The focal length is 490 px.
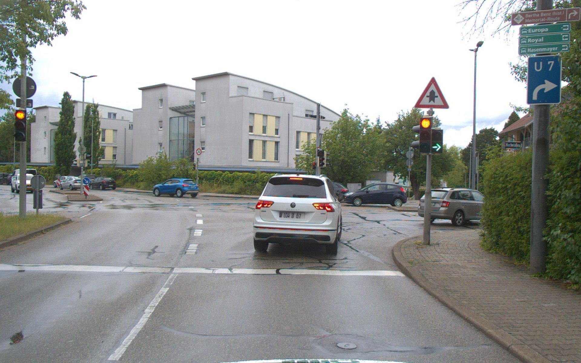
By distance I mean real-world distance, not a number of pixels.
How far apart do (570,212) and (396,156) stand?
57.4 m

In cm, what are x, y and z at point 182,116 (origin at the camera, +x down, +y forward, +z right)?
(-783, 6481, -1501)

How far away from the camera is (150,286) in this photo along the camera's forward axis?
22.5 feet

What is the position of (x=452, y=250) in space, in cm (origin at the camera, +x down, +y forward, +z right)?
(149, 1065, 342)

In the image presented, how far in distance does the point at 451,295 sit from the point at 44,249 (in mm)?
7710

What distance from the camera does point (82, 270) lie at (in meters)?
7.93

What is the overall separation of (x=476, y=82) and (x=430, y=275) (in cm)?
2257

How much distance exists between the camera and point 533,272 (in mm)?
8223

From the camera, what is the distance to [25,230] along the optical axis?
456 inches

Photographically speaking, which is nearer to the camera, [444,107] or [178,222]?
[444,107]

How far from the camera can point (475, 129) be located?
27.9 meters

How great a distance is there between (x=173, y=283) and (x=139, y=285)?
0.47 metres

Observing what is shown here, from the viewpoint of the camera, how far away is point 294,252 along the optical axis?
402 inches

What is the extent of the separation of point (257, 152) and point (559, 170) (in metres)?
48.6

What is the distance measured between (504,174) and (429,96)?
289 centimetres

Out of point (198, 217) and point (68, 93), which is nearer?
point (198, 217)

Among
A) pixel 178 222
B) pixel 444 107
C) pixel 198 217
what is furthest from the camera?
pixel 198 217

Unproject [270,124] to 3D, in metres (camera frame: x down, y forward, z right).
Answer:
(-5.96, 56.29, -2.85)

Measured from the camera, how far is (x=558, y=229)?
6.88 m

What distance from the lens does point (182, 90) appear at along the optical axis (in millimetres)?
64734

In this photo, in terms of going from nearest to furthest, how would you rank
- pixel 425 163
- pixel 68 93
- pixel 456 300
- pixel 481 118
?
1. pixel 456 300
2. pixel 481 118
3. pixel 425 163
4. pixel 68 93

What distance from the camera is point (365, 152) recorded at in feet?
131
